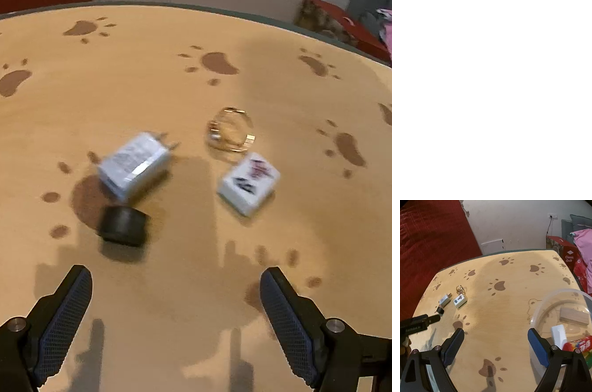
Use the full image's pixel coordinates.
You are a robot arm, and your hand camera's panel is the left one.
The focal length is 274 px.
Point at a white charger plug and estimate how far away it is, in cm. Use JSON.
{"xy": [135, 164], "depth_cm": 17.7}
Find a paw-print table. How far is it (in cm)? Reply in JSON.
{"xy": [174, 82], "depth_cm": 24.5}
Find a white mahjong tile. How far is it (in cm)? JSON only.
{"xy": [248, 182], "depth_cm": 18.3}
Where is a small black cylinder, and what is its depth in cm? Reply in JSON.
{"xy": [124, 228], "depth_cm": 16.0}
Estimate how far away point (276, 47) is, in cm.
30.1
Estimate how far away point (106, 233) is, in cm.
16.0
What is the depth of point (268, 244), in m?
0.185
